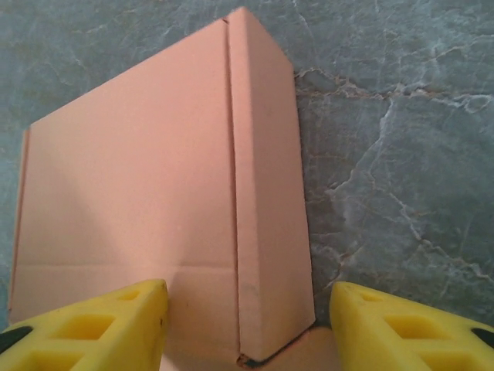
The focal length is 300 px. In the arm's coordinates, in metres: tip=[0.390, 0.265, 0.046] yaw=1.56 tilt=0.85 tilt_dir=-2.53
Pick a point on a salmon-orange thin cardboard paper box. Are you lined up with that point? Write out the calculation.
Salmon-orange thin cardboard paper box: pixel (164, 175)
Spot straight below the gripper: (251, 296)
Gap right in the picture ≈ -0.024 m
Gap up in the picture ≈ 0.038 m
Picture right, in the arm's axes = (cos(yaw), sin(yaw)) = (cos(1.56), sin(1.56)) = (0.011, 1.000)
Picture up, in the arm's axes = (-sin(yaw), cos(yaw)) = (-1.000, 0.011)
Move = gap right × picture right + gap up × picture up = -0.024 × (0.011, 1.000) + 0.038 × (-1.000, 0.011) = (-0.038, -0.024) m
New position = tip + move = (0.390, 0.265) + (-0.038, -0.024) = (0.352, 0.241) m
Distance to move = √((-0.038)² + (-0.024)²) = 0.045 m
Lined up (within 0.02 m)? 0.045 ≥ 0.02, so no
